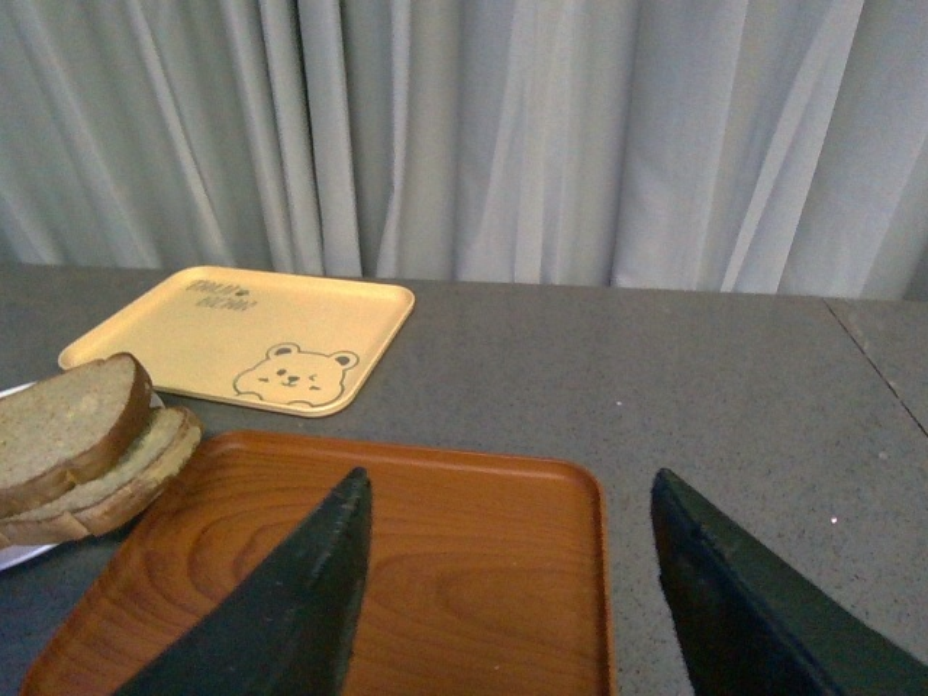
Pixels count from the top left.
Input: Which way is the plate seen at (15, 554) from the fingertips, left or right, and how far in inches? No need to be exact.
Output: 12 inches to the left
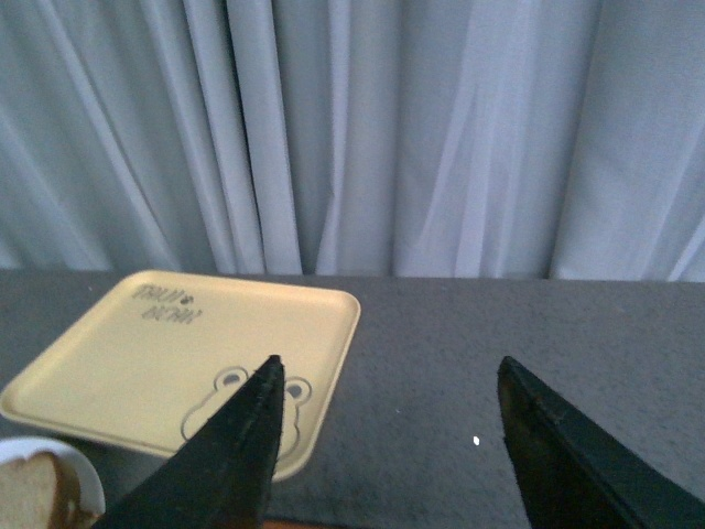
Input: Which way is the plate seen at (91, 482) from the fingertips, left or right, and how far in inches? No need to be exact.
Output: 8 inches to the left
